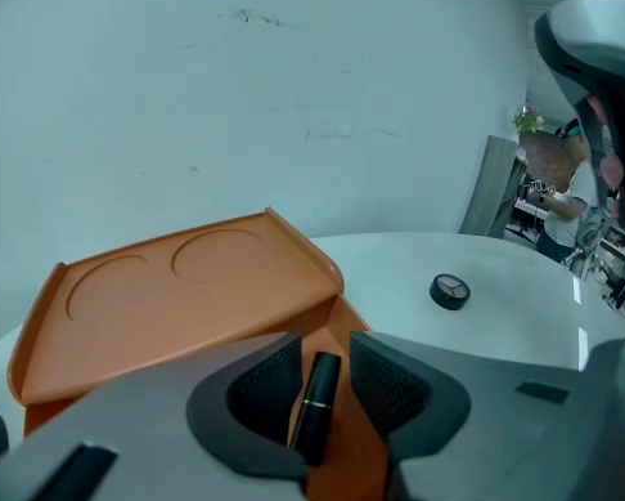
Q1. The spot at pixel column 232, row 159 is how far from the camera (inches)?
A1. 8.6 in.

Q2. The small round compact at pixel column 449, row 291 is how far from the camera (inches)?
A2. 7.8 in.

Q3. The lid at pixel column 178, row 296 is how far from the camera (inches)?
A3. 4.9 in.

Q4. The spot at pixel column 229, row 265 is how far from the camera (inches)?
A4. 6.0 in.

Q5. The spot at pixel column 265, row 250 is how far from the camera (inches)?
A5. 6.7 in.

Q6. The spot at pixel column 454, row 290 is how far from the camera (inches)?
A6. 7.8 in.

